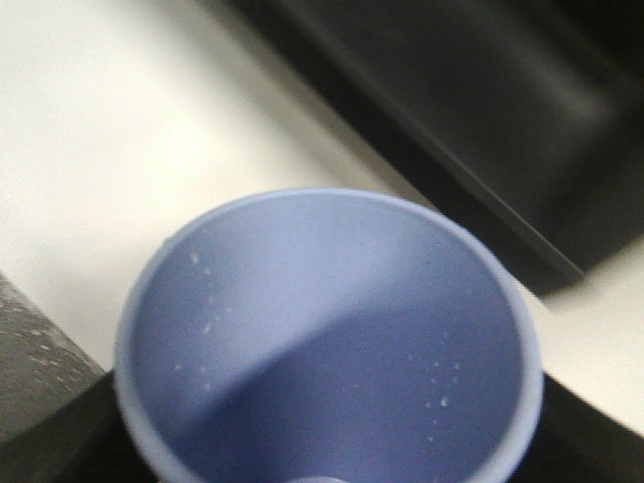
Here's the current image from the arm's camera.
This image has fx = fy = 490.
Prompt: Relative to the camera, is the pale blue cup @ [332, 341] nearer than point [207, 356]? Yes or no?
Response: No

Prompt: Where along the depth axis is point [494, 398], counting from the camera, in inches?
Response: The depth is 4 in.

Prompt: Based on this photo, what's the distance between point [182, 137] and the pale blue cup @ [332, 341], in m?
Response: roughly 0.22 m

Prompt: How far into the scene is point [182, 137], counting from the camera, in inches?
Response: Somewhere near 13 in.

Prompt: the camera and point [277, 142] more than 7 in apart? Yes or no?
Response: Yes

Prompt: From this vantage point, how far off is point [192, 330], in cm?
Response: The camera is 12 cm from point [192, 330].

